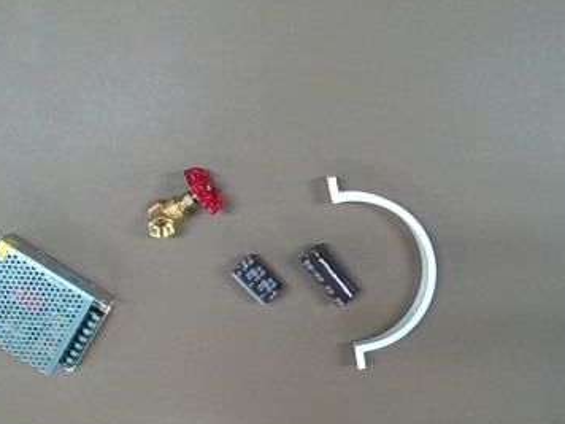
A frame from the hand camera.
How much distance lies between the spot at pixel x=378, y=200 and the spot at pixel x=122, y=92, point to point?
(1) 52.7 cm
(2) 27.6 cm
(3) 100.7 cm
2

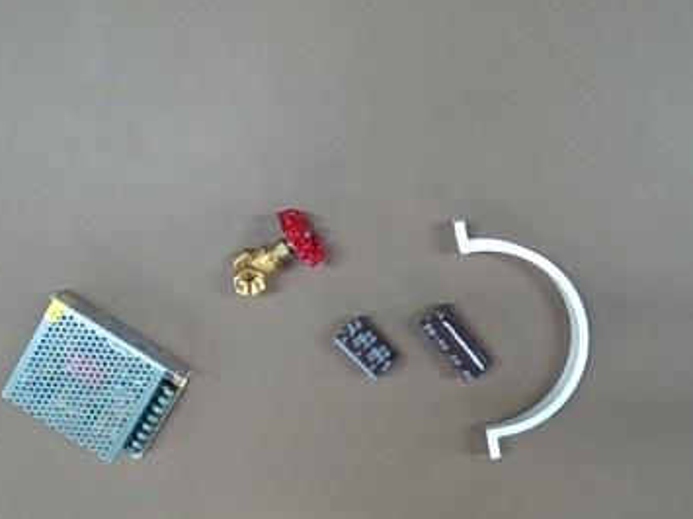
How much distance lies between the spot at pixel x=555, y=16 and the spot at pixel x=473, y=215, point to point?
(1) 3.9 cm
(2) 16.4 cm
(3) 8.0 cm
2

